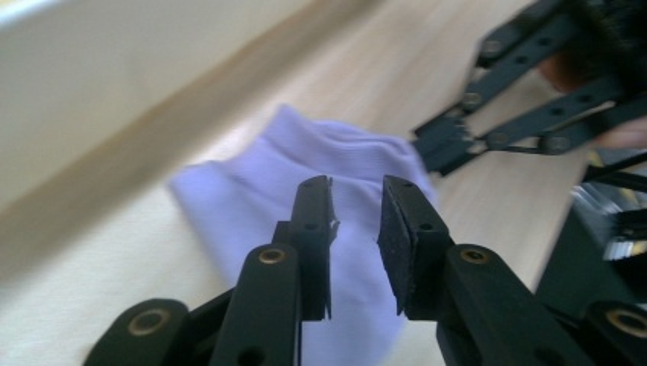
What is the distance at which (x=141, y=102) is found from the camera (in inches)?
5.31

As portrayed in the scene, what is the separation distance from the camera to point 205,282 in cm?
13.5

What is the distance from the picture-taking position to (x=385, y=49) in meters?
0.195

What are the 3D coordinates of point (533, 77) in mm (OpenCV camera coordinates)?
(145, -74, 228)

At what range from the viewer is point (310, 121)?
165mm

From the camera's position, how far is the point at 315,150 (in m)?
0.150

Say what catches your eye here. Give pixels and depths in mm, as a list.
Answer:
- lilac cloth [267,166]: 149 mm

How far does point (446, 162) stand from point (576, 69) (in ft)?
0.215

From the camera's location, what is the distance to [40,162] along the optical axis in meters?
0.114

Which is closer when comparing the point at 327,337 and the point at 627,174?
the point at 327,337

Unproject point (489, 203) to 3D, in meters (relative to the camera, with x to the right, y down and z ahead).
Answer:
(0.093, 0.011, 0.186)

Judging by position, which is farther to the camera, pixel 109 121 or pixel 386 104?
pixel 386 104

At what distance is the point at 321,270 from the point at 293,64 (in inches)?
5.20

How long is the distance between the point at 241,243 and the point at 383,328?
7.0 centimetres

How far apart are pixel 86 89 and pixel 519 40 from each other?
0.159 metres

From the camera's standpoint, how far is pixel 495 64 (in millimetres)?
137

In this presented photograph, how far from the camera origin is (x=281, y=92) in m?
0.167

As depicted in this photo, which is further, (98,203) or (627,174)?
(627,174)
